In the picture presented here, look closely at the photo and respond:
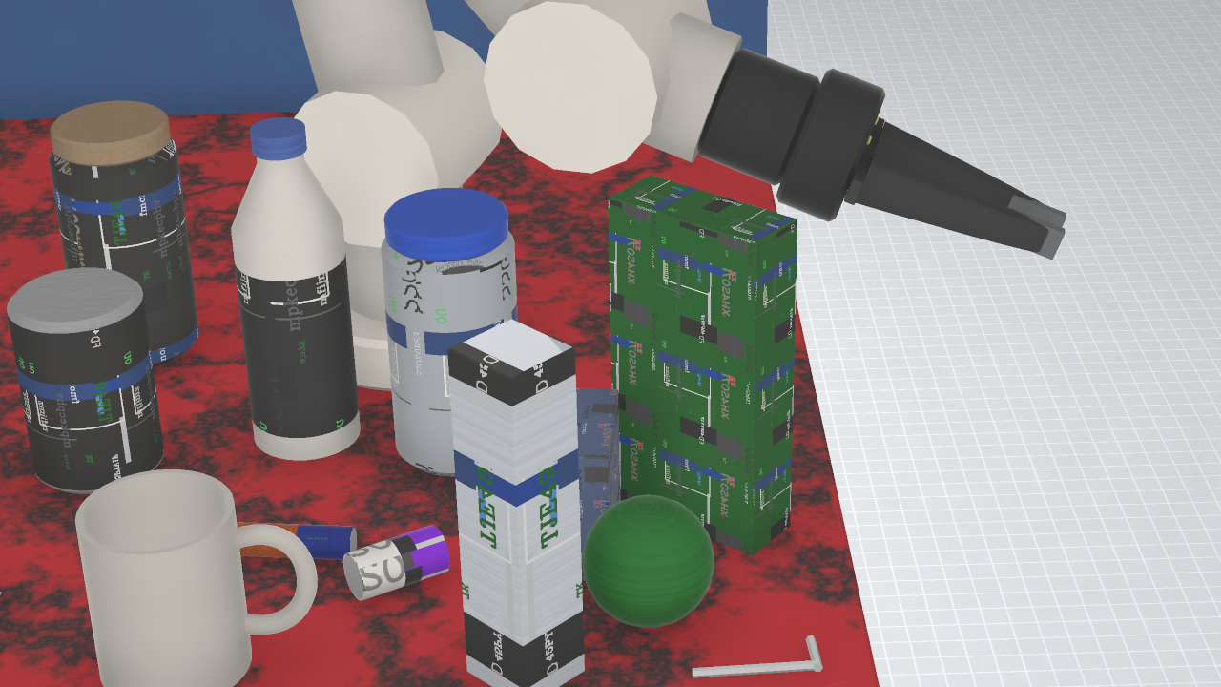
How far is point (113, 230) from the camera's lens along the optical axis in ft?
4.300

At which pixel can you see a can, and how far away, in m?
(86, 378), 1.198 m

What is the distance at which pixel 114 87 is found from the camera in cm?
171.4

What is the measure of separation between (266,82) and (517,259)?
1.110ft

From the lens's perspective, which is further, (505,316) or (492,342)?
(505,316)

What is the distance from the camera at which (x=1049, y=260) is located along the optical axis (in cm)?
316.3

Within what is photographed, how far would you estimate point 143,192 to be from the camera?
1.307 metres

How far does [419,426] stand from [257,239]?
0.138 m

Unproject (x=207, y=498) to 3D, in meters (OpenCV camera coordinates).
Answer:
(-0.199, 0.077, 1.084)

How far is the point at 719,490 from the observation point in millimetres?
1165

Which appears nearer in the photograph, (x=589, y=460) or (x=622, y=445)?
(x=589, y=460)

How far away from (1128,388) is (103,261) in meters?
1.804

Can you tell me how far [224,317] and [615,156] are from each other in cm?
35.2

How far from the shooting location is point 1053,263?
3.155 metres

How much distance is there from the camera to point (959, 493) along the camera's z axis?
8.600 ft

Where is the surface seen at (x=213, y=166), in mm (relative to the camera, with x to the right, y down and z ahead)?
(-297, -132, 1637)

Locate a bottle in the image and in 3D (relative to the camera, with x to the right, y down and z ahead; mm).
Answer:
(294,302), at (-175, -22, 1216)

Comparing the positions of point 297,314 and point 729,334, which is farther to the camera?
point 297,314

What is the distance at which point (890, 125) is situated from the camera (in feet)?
4.070
